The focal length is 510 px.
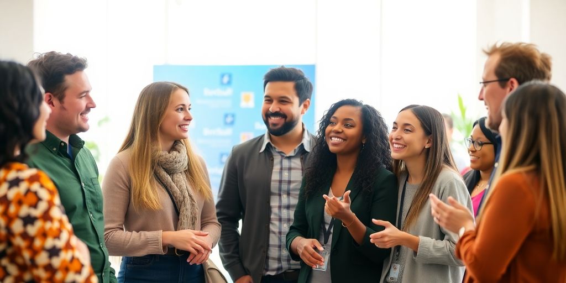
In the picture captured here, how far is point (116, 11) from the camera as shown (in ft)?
23.2

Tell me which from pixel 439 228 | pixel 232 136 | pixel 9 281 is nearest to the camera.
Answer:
pixel 9 281

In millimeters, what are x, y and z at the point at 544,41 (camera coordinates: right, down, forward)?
(2908, -1109, 5707)

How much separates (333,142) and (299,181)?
378 millimetres

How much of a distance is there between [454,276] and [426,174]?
0.50 m

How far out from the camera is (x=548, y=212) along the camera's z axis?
1.49 meters

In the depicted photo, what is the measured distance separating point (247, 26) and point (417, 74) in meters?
2.30

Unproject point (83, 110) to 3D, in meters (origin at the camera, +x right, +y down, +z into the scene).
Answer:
(-0.85, -0.13, 2.20)

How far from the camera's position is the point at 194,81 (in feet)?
19.8

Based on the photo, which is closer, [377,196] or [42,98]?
[42,98]

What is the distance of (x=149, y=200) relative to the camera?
248cm

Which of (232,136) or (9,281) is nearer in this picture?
(9,281)

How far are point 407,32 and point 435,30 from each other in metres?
0.36

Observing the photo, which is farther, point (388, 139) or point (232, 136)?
point (232, 136)

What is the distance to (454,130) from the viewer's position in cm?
644

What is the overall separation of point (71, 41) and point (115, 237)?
4.91 m

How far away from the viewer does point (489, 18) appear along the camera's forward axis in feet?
21.2

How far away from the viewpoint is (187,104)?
2791 millimetres

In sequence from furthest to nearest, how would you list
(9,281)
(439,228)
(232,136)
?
(232,136) → (439,228) → (9,281)

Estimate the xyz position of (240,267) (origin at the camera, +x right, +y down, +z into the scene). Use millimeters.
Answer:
(-246, 732, 2990)

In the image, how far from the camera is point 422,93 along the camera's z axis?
21.7 feet

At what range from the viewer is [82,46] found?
677 centimetres

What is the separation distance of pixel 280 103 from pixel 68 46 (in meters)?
4.48
